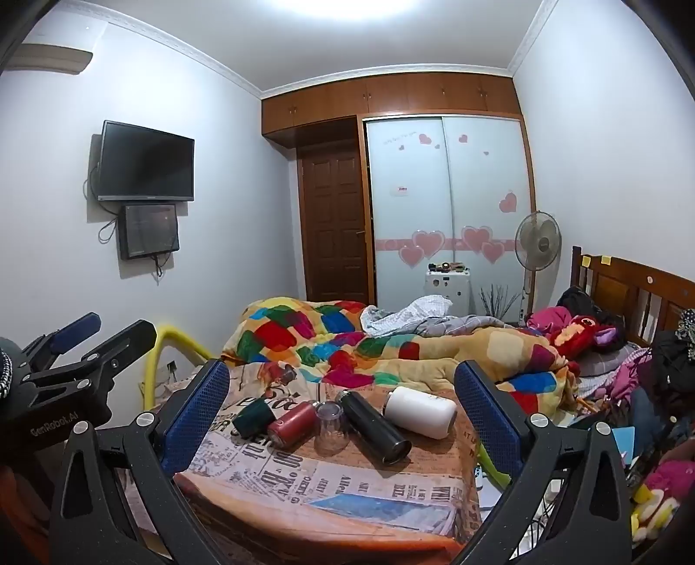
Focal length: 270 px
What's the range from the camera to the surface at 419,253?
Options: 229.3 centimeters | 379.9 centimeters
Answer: 229.3 centimeters
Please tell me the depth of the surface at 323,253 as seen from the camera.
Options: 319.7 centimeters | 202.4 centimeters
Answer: 319.7 centimeters
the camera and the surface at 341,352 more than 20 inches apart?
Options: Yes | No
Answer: Yes
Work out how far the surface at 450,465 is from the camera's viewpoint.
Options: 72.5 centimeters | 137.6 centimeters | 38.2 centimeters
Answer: 38.2 centimeters
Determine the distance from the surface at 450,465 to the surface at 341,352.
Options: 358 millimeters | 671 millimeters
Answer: 671 millimeters
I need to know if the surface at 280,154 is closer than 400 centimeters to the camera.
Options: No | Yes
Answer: Yes
